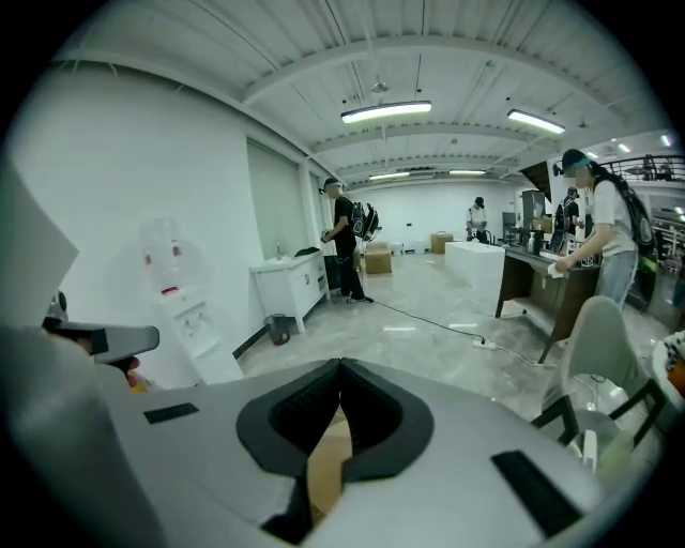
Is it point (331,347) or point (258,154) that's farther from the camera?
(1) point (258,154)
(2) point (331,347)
1
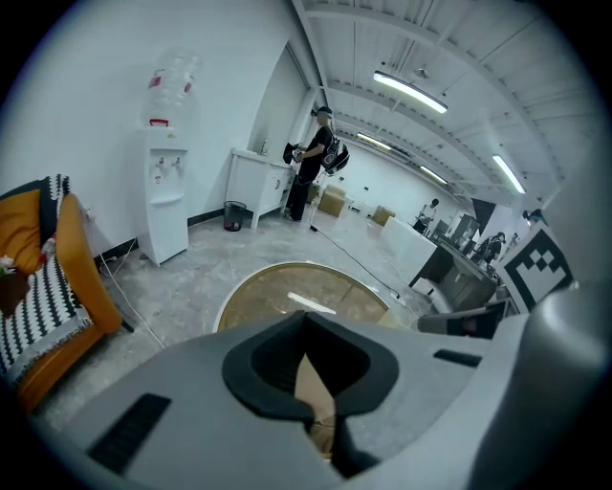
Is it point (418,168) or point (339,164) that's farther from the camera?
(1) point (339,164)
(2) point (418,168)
2
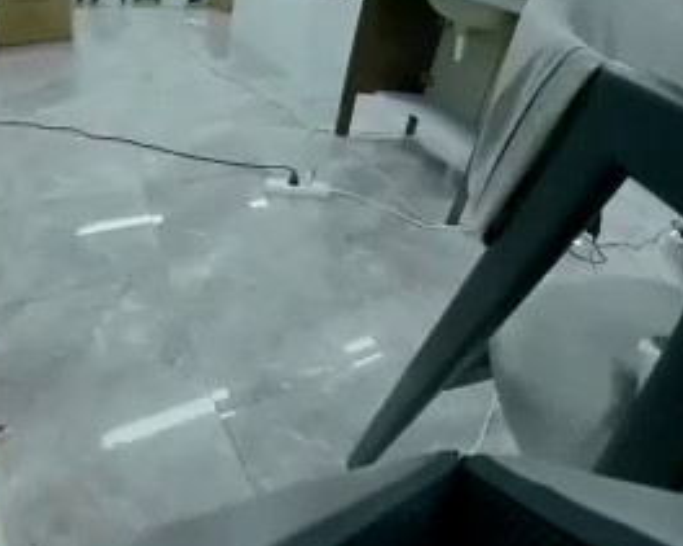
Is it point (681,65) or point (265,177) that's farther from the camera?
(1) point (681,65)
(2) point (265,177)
2
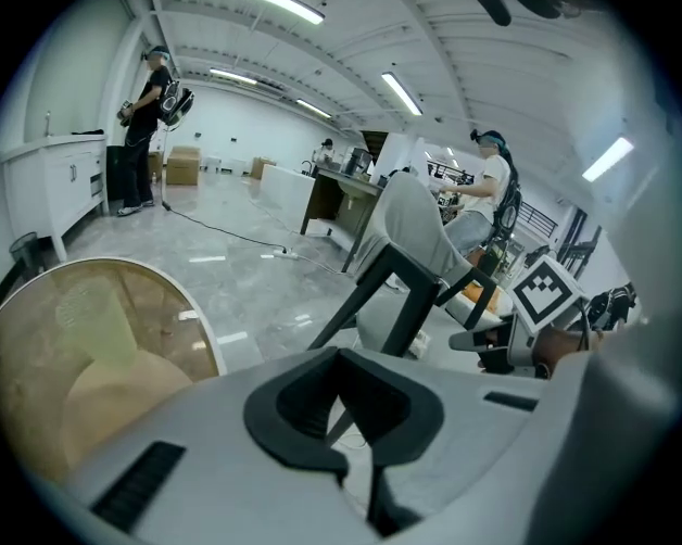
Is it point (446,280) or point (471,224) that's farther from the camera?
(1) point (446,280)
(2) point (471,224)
2
